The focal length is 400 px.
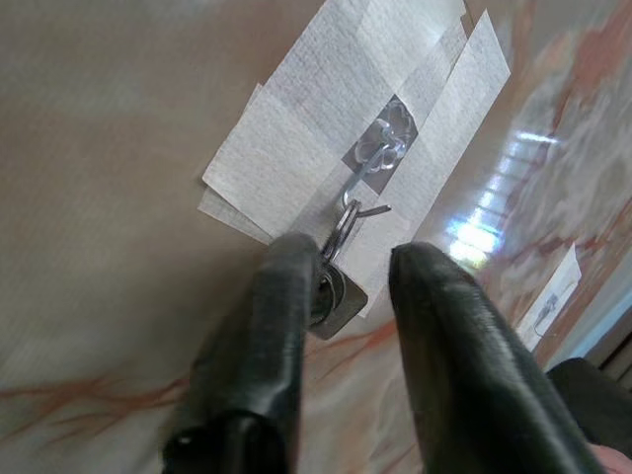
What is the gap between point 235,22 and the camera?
8.4cm

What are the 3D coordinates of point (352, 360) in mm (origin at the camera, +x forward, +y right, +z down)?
(170, 17, 55)

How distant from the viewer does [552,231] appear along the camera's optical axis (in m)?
0.272

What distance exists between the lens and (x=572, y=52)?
17.2cm

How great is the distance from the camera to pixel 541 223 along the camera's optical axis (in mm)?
249

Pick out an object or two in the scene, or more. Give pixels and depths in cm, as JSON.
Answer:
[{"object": "small hook", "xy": [373, 163], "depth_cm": 12.6}]

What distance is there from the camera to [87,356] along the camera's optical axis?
3.78 inches

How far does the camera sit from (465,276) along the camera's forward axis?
0.080 m

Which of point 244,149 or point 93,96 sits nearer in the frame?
point 93,96

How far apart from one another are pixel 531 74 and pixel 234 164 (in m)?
0.134

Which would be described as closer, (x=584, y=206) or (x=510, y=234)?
(x=510, y=234)

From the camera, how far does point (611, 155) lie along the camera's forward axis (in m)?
0.277

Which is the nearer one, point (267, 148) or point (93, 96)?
point (93, 96)

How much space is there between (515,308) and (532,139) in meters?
0.163

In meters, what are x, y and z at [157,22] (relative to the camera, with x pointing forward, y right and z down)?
(0.075, -0.029, -0.040)

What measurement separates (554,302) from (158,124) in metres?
0.397

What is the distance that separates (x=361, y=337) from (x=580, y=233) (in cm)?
25.4

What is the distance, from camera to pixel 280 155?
105 millimetres
